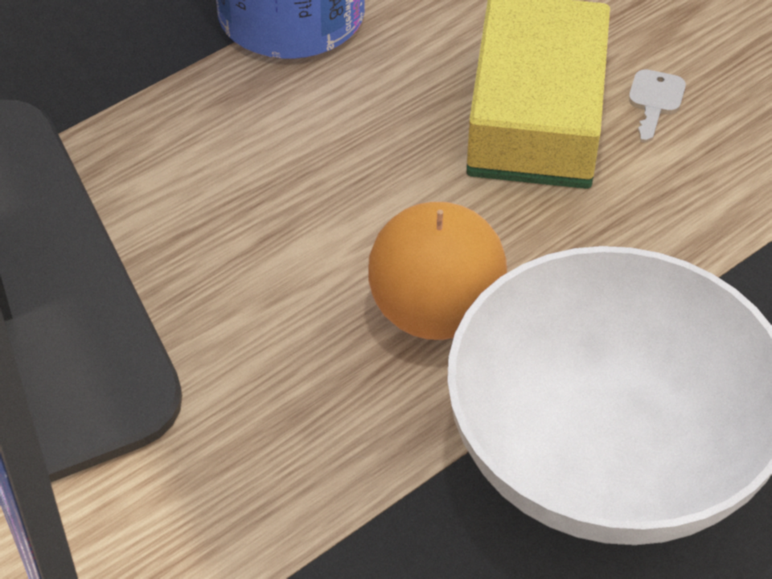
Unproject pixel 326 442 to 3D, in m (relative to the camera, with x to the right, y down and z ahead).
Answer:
(-0.025, 0.064, 0.674)

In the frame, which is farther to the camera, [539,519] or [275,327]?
[275,327]

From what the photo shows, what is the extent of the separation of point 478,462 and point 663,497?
0.285ft

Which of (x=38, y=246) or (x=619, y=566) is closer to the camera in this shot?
(x=619, y=566)

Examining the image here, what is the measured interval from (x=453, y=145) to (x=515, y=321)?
13.5 centimetres

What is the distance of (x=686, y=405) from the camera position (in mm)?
680

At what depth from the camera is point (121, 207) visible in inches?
29.81

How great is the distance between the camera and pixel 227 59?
822 mm

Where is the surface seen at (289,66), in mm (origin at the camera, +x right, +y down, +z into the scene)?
(-49, -114, 819)

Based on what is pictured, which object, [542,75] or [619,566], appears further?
[542,75]

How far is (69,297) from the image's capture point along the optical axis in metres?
0.710

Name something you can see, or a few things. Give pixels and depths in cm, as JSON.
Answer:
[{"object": "sponge", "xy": [539, 92], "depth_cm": 75.3}, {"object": "key", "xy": [655, 98], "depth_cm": 80.1}]

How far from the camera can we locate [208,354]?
703 mm

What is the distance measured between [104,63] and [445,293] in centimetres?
25.5

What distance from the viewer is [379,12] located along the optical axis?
0.846 m

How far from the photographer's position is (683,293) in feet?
2.229

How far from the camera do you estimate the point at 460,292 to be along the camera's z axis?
26.38 inches

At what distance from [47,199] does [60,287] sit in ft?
0.178
